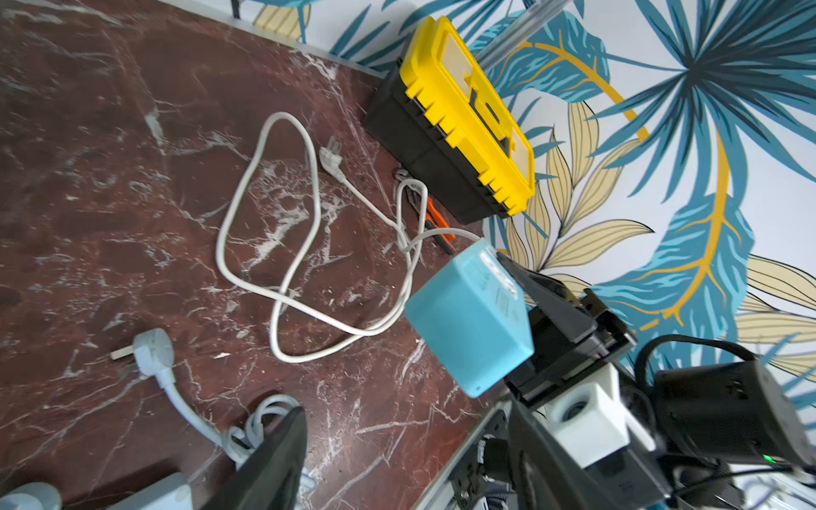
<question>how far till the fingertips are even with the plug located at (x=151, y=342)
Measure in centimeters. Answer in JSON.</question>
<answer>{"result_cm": 12.6}</answer>
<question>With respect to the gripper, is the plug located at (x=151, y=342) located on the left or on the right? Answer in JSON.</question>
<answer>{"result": "left"}</answer>
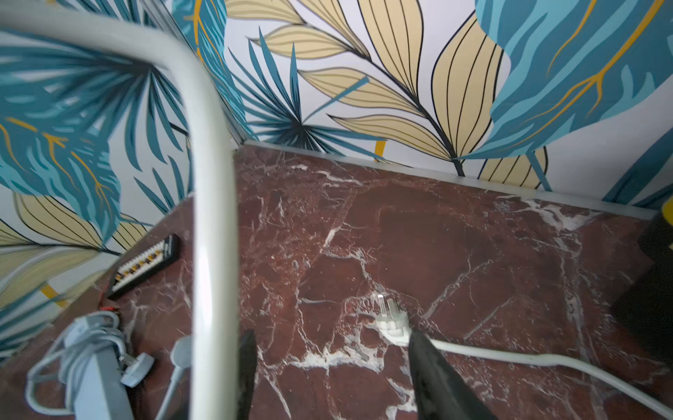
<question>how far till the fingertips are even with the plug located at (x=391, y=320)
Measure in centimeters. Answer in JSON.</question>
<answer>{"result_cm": 11.2}</answer>
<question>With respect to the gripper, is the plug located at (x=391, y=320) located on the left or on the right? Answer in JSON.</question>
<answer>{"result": "right"}</answer>
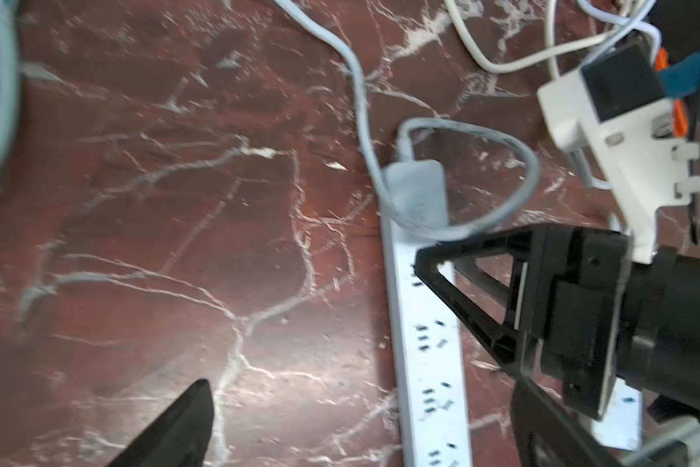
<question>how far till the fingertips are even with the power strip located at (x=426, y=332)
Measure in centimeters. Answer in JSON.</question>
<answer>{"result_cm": 11.4}</answer>
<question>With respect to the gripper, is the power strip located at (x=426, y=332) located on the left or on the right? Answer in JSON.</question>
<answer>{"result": "right"}</answer>
